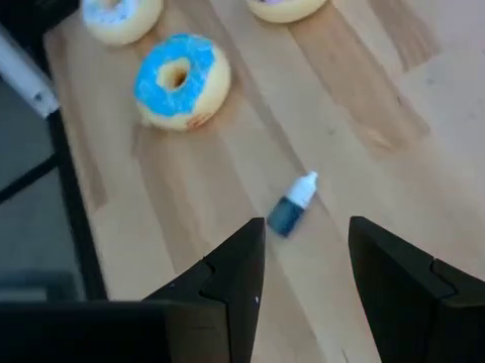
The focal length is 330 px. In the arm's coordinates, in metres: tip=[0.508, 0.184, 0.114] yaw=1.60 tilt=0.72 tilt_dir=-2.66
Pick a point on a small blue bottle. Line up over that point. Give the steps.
Small blue bottle: pixel (285, 216)
Spot straight below the gripper: (362, 254)
Error right in the image ≈ -0.047 m
Error up in the image ≈ 0.025 m
Image right, in the arm's axes = (cos(yaw), sin(yaw)) = (cos(1.60), sin(1.60)) = (-0.029, 1.000)
Image up, in the arm's axes = (-sin(yaw), cos(yaw)) = (-1.000, -0.029)
Move = error right × image right + error up × image up = -0.047 × (-0.029, 1.000) + 0.025 × (-1.000, -0.029) = (-0.024, -0.048) m
Target = tip + move = (0.508, 0.184) + (-0.024, -0.048) = (0.484, 0.136) m
Length of the move = √((-0.024)² + (-0.048)²) = 0.054 m
Lined up before the move (within 0.02 m)? 0.054 ≥ 0.02, so no
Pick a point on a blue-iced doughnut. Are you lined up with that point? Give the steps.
Blue-iced doughnut: pixel (181, 87)
Spot straight below the gripper: (362, 254)
Error right in the image ≈ -0.126 m
Error up in the image ≈ 0.129 m
Image right, in the arm's axes = (cos(yaw), sin(yaw)) = (cos(1.60), sin(1.60)) = (-0.029, 1.000)
Image up, in the arm's axes = (-sin(yaw), cos(yaw)) = (-1.000, -0.029)
Move = error right × image right + error up × image up = -0.126 × (-0.029, 1.000) + 0.129 × (-1.000, -0.029) = (-0.125, -0.130) m
Target = tip + move = (0.508, 0.184) + (-0.125, -0.130) = (0.383, 0.054) m
Length of the move = √((-0.125)² + (-0.130)²) = 0.180 m
Lined up (within 0.02 m)? 0.180 ≥ 0.02, so no
